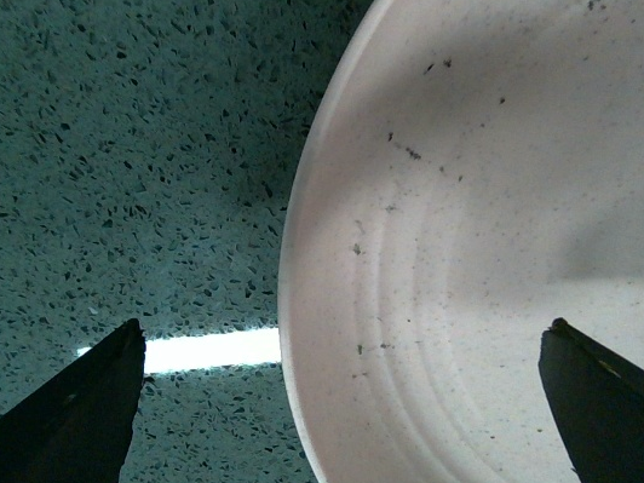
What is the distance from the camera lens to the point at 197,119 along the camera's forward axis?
0.12 m

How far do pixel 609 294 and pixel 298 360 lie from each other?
77 mm

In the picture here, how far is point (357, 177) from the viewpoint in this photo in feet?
0.35

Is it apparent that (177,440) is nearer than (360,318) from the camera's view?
No

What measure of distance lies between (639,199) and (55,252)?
153 millimetres

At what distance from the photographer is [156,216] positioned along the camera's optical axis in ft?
0.42

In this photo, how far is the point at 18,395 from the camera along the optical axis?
151 mm

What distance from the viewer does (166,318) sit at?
0.14m

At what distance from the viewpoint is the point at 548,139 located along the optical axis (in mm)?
114

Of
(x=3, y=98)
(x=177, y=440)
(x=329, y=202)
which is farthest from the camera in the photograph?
(x=177, y=440)

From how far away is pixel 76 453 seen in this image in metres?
0.07

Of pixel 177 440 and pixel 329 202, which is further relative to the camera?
pixel 177 440

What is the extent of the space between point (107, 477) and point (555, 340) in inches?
3.48

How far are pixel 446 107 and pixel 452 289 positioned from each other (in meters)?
0.04

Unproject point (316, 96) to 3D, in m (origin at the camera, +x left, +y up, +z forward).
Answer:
(0.001, 0.035, 0.117)

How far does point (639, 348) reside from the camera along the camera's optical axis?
0.403ft

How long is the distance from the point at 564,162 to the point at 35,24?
0.440 ft

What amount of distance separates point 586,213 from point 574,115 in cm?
2.3

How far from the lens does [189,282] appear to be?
134 mm

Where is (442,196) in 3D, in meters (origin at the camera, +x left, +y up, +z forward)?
(-0.029, 0.011, 0.117)

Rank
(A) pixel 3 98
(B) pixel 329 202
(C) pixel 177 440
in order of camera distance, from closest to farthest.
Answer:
1. (B) pixel 329 202
2. (A) pixel 3 98
3. (C) pixel 177 440

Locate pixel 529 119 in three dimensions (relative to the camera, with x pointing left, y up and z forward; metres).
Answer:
(-0.048, 0.028, 0.113)
